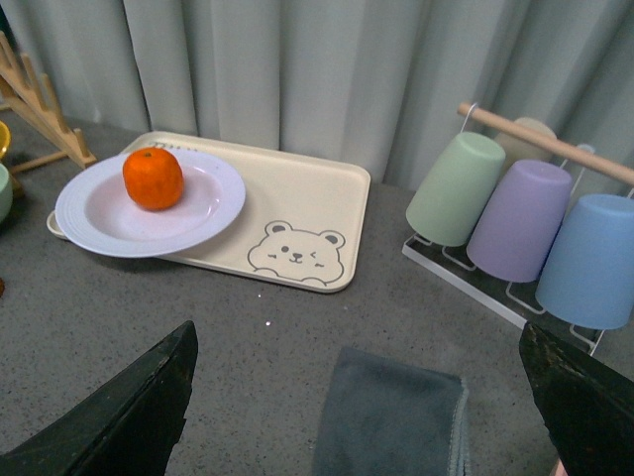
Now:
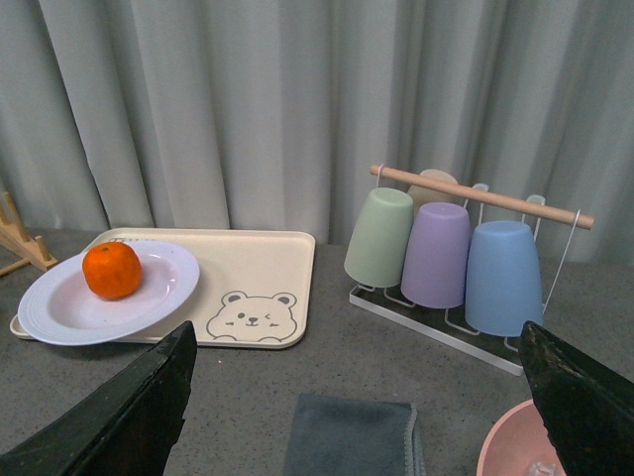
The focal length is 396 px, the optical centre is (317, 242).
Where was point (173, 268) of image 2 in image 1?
[218, 186]
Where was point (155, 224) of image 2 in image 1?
[198, 133]
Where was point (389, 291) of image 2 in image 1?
[450, 248]
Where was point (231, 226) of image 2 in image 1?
[280, 147]
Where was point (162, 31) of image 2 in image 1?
out of view
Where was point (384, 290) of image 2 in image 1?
[444, 246]
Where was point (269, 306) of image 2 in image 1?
[316, 244]
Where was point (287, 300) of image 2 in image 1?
[335, 240]
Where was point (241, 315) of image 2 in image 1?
[284, 249]
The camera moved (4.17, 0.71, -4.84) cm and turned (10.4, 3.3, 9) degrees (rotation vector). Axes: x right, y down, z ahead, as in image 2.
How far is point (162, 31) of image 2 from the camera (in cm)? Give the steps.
In image 1: out of view, so can't triangulate
Depth ≈ 52.6 cm
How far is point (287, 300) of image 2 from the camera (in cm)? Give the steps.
In image 1: (335, 240)
Lens distortion: small
With the camera's turn undone = (335, 240) rotated by (-10.4, -3.3, -9) degrees = (317, 311)
Parallax in x = 317 - 287 = 30 px
Pixels from centre = 317 - 317 = 0 px
Depth = (focal length · move right - pixels from centre · move ahead) / parallax = (396 · 4.17 - 0 · (-4.84)) / 30 = (1651.32 - 0) / 30 = 1651.32 / 30 = 55.0 cm
